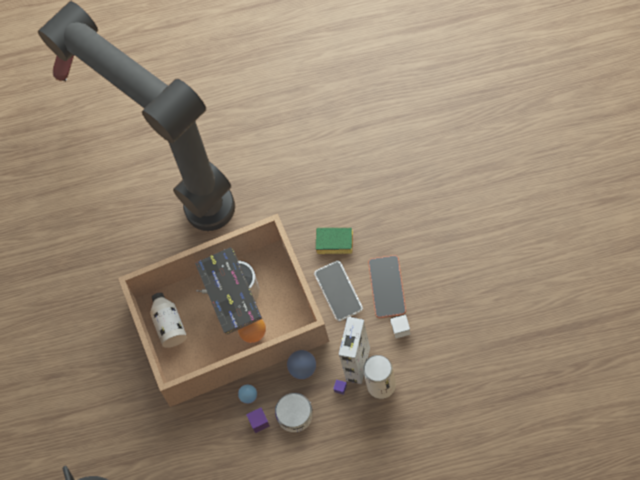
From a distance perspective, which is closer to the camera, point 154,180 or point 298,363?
point 298,363

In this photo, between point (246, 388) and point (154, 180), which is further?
point (154, 180)

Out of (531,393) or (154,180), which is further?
(154,180)

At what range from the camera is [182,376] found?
3.712 metres

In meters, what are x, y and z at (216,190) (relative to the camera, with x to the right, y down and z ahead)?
(-0.243, -0.116, 3.866)

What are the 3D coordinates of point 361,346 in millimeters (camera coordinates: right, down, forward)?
(93, 239, 3684)

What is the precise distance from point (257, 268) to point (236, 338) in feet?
0.597

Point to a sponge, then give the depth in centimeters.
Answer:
[334, 240], 390.3 centimeters

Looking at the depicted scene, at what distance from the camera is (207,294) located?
3912mm

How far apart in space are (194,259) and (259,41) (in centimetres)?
64.9

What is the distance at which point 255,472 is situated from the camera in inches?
146.83

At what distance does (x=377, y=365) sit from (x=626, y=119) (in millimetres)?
895

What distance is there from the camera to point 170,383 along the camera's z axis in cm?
370.8

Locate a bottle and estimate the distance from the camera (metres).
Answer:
[167,321], 3.829 metres

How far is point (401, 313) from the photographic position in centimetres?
383.6

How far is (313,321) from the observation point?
12.654ft

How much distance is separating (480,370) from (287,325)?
46.4cm

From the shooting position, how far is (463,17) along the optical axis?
414.3cm

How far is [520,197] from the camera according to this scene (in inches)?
154.75
